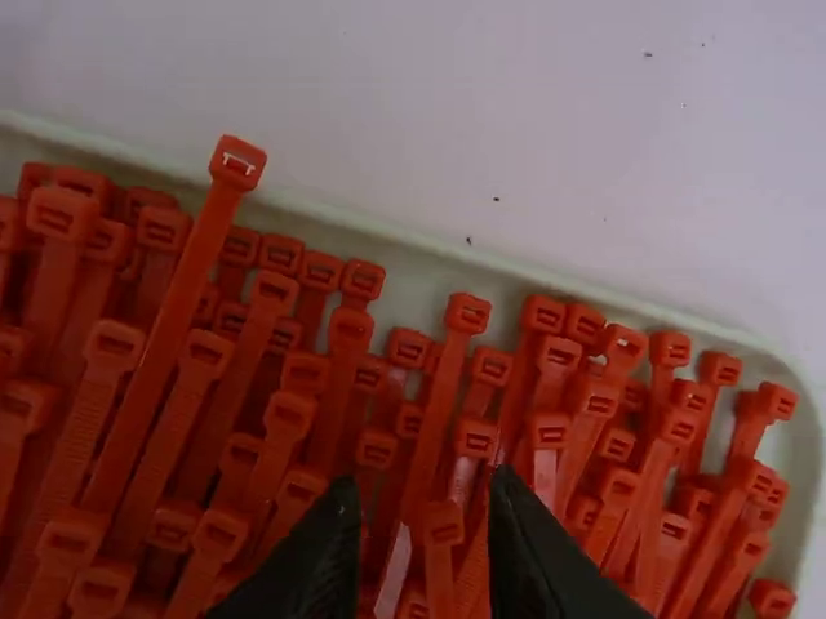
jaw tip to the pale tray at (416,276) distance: 0.05 meters
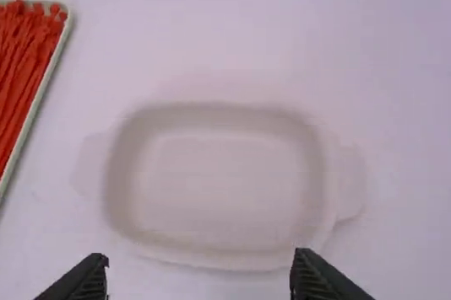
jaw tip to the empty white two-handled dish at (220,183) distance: 0.21 meters
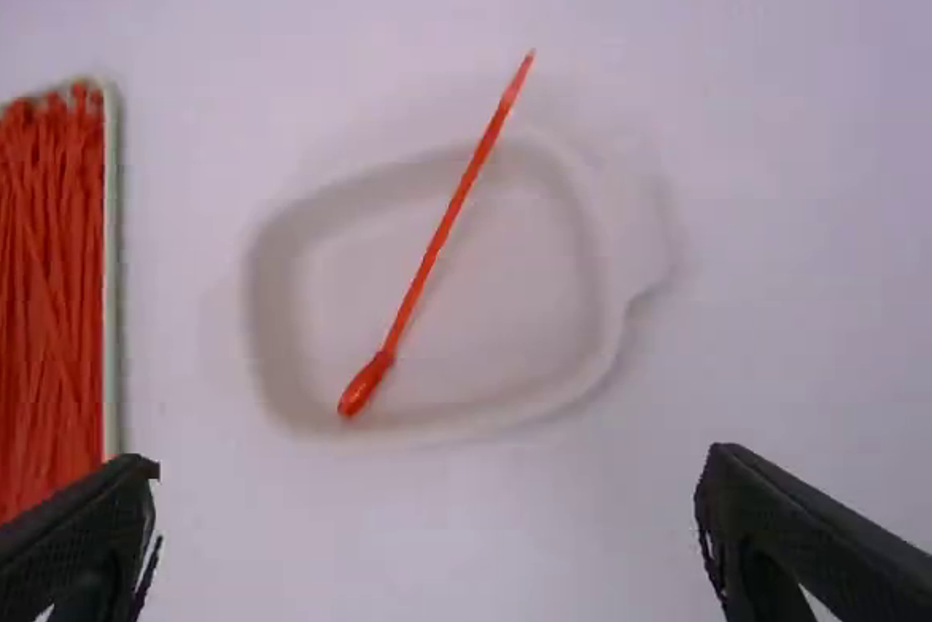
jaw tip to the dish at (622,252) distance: 0.21 meters
